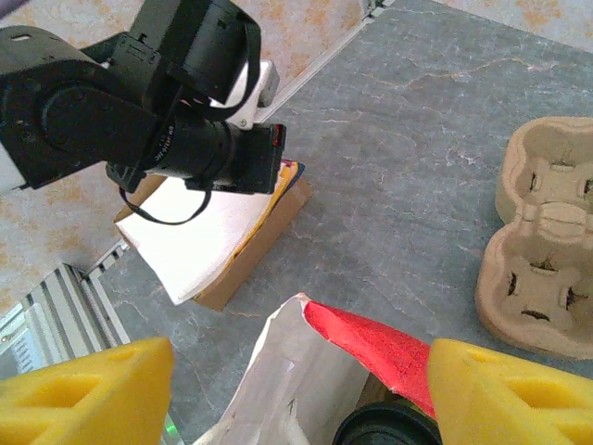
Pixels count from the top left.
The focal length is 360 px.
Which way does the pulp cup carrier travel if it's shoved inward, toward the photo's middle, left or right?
Left
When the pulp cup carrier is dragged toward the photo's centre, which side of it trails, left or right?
Right
